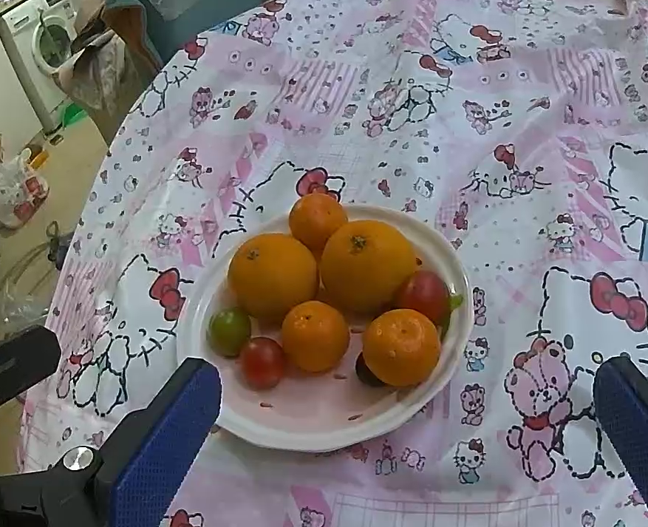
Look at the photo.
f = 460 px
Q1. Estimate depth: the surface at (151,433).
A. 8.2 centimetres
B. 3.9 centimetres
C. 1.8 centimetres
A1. A

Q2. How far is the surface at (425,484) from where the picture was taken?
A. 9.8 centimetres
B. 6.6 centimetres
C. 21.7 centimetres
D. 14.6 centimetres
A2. C

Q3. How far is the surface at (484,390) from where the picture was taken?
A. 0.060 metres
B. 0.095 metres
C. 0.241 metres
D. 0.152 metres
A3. C

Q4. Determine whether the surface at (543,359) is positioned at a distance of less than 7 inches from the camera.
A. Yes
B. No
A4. B

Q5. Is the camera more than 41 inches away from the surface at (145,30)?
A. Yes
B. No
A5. B

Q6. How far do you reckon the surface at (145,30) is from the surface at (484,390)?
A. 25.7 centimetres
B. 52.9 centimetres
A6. B

